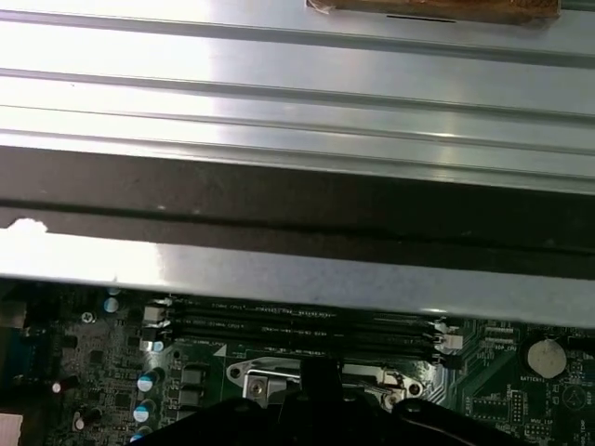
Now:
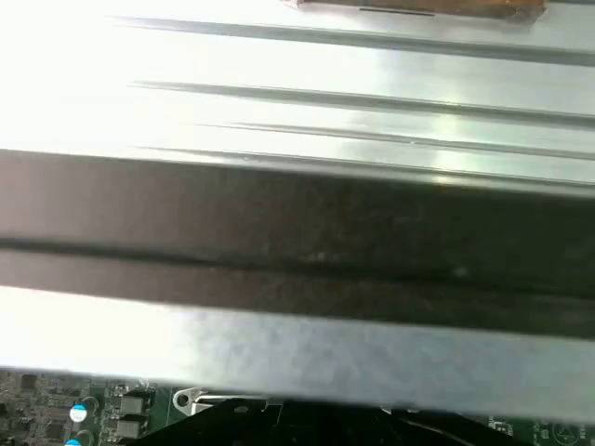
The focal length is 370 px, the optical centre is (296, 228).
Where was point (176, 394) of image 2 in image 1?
[228, 367]
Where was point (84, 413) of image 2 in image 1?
[150, 383]
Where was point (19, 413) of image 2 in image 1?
[90, 384]
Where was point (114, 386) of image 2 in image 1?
[173, 361]
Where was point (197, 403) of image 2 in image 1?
[249, 375]
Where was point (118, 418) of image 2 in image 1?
[178, 388]
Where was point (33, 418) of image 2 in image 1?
[102, 389]
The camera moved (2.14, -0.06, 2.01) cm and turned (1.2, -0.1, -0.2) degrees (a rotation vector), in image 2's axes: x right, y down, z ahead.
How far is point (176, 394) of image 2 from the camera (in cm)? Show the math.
Same point in image 1: (228, 367)
Lens distortion: small
Without the rotation = (228, 367) rotated by (-1.2, 0.1, 0.2) degrees = (228, 376)
Shift in x = 228 − 176 = 52 px
Pixels from centre = 228 − 296 = -68 px
Depth = (focal length × move right − pixels from centre × move ahead) ÷ shift = (370 × 2.14 − (-68) × 2.01) ÷ 52 = (791.8 − (-136.68)) ÷ 52 = 928.48 ÷ 52 = 17.9 cm
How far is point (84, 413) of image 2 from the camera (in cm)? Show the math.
Same point in image 1: (150, 383)
Lens distortion: small
Without the rotation = (150, 383) rotated by (-1.2, 0.1, 0.2) degrees = (149, 392)
Shift in x = 149 − 84 = 65 px
Pixels from centre = 149 − 296 = -147 px
Depth = (focal length × move right − pixels from centre × move ahead) ÷ shift = (370 × 2.14 − (-147) × 2.01) ÷ 65 = (791.8 − (-295.47)) ÷ 65 = 1087.27 ÷ 65 = 16.7 cm
